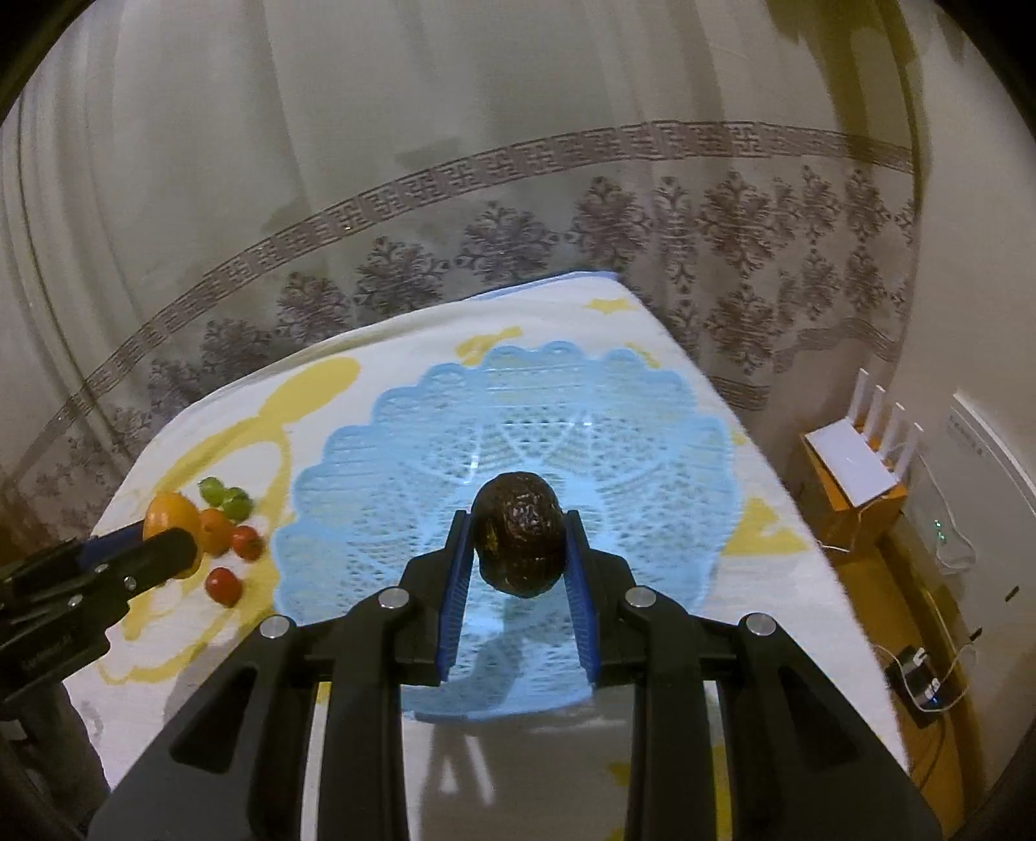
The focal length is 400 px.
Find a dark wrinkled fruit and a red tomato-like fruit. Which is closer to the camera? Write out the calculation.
Dark wrinkled fruit: pixel (516, 512), depth ≈ 10.7 cm
Red tomato-like fruit: pixel (225, 588), depth ≈ 21.1 cm
Depths: 10.7 < 21.1
Closer: dark wrinkled fruit
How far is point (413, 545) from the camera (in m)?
0.216
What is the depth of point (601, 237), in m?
0.514
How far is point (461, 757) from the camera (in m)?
0.122
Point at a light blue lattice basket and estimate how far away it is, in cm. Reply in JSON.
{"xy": [613, 430], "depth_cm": 22.4}
